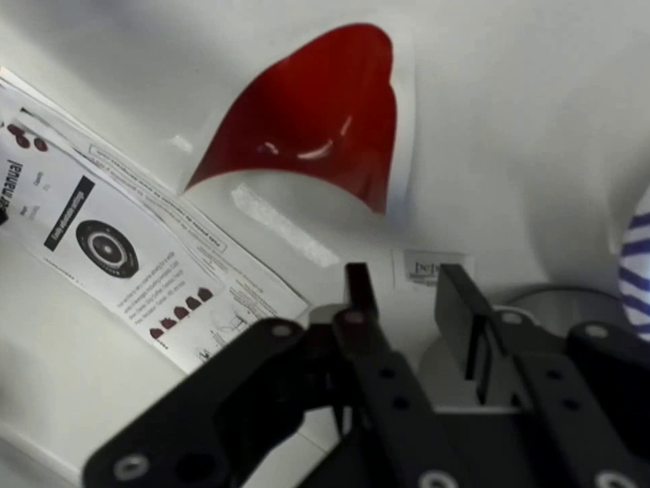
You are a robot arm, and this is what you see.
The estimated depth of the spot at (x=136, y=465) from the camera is 8 centimetres.
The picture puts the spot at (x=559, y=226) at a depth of 20 centimetres.
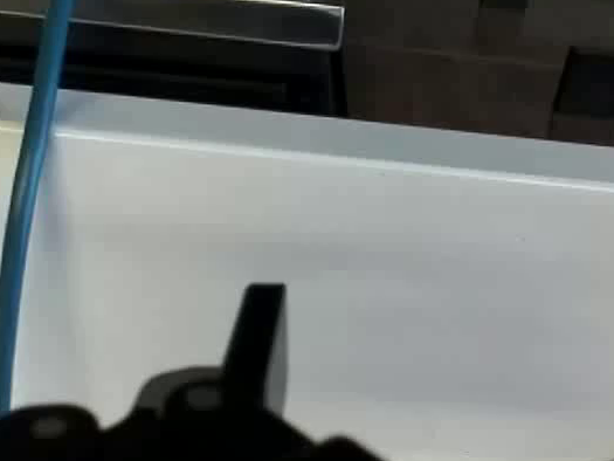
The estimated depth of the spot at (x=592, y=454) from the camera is 39 centimetres.
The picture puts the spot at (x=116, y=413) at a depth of 38 centimetres.
